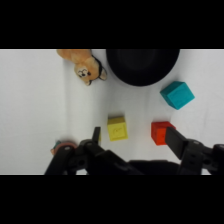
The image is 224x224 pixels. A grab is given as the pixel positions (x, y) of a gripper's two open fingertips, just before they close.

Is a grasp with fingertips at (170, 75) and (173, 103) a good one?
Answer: No

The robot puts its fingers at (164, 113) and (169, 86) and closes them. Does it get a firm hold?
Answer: No

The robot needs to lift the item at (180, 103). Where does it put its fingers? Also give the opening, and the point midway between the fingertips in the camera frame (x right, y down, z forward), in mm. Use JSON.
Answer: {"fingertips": [[163, 105], [188, 84]], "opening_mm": 88, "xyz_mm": [188, -54, 357]}

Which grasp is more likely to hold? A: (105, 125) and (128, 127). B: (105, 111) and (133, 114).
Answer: A

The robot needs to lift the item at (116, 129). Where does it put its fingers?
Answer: [[105, 129], [129, 125]]

